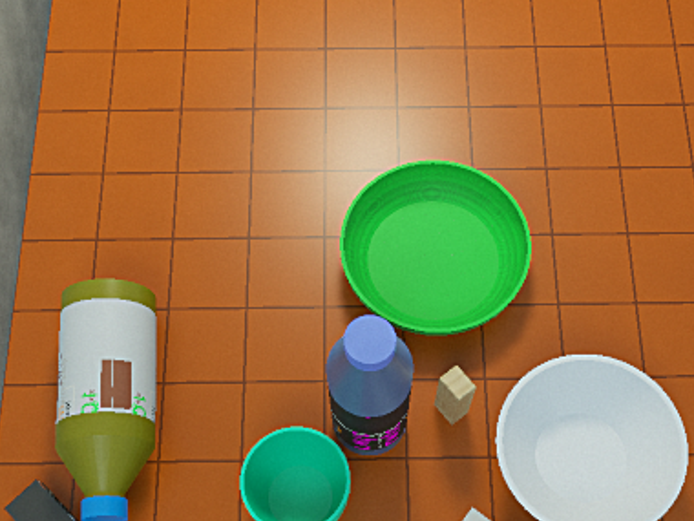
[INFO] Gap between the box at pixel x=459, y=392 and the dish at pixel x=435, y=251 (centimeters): 3.6
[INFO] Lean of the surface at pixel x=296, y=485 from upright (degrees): 90
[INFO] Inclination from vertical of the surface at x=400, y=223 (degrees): 90
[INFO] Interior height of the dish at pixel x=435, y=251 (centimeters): 2.7
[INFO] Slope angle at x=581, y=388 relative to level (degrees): 51
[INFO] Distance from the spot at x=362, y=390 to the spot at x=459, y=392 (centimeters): 9.6
